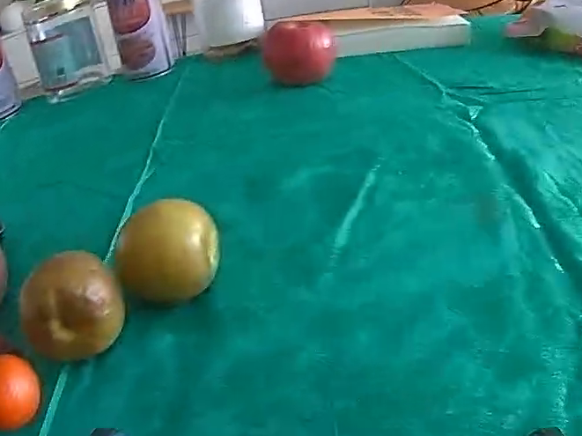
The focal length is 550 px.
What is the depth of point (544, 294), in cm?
22.2
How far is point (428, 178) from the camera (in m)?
0.31
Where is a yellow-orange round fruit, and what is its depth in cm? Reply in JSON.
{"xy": [165, 255], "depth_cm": 22.7}
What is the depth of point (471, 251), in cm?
25.1
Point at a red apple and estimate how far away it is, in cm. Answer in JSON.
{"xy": [298, 53], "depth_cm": 43.7}
